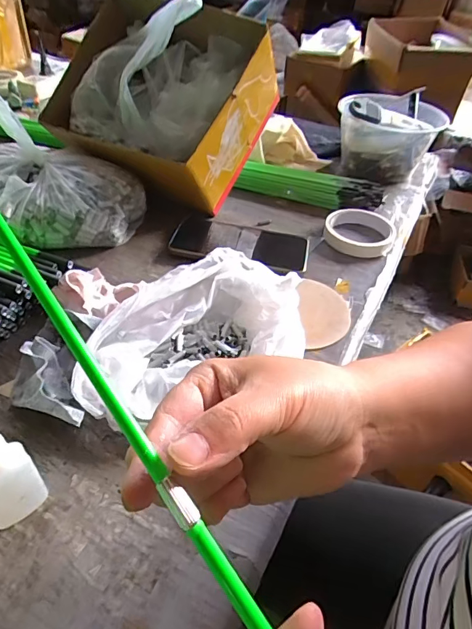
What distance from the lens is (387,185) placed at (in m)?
0.647

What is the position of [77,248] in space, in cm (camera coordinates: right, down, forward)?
(-18.3, -7.6, 49.1)

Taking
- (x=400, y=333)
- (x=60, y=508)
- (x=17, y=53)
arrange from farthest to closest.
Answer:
(x=400, y=333) → (x=17, y=53) → (x=60, y=508)

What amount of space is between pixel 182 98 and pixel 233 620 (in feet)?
1.719

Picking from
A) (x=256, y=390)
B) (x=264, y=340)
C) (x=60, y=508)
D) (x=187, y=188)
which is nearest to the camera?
(x=256, y=390)

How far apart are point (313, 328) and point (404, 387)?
7.79 inches

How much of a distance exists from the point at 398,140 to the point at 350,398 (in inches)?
21.20

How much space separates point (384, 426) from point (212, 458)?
0.356 feet

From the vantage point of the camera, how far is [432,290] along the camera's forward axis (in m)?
1.580

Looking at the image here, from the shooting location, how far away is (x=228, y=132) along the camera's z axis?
49.3 centimetres

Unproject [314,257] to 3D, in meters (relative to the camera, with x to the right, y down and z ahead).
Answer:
(0.094, -0.068, 0.513)

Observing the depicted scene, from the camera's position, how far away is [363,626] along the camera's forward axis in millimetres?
365

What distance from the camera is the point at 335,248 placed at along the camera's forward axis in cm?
53.3

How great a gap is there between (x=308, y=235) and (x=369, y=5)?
1.585 m

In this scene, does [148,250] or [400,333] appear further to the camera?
[400,333]

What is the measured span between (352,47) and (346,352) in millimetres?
1564

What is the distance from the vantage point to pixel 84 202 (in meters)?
0.469

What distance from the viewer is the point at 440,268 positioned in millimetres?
1579

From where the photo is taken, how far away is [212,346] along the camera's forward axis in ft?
1.236

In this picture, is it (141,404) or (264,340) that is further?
(264,340)

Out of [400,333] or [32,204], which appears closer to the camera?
[32,204]

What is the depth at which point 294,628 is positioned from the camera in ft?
0.462

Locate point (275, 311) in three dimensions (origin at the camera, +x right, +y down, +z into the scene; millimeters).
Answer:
(36, -3, 389)
